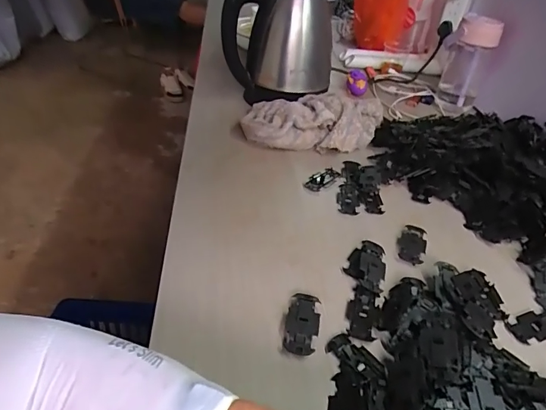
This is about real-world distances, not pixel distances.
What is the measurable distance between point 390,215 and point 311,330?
0.221m

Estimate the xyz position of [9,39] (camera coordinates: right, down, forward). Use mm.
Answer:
(-1270, -800, 2032)

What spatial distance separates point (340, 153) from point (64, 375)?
48.2 centimetres

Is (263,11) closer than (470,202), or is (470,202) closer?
(470,202)

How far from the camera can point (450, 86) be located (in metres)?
0.853

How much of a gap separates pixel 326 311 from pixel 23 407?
0.798ft

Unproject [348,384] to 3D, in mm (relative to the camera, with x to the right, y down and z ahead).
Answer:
(62, 144, 344)

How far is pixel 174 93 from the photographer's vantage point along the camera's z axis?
2139 mm

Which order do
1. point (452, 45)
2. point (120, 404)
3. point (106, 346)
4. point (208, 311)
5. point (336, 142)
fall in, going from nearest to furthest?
point (120, 404), point (106, 346), point (208, 311), point (336, 142), point (452, 45)

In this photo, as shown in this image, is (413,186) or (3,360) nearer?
(3,360)

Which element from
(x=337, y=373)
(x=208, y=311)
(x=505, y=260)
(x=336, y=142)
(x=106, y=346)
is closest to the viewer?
(x=106, y=346)

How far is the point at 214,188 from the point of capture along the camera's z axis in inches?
20.99

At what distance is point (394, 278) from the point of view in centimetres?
44.5

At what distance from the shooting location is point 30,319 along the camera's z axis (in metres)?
0.291

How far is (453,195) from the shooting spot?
22.46 inches

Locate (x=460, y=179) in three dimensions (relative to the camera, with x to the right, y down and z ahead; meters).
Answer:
(0.268, -0.037, 0.586)

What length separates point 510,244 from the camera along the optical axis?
1.668 feet

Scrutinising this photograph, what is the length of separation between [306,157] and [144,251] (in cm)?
85.0

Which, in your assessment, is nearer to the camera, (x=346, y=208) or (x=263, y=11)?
(x=346, y=208)

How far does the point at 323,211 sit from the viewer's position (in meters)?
0.530

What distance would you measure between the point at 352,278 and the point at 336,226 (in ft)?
0.266

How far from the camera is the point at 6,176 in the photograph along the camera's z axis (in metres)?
1.524

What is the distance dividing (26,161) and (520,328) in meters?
1.645
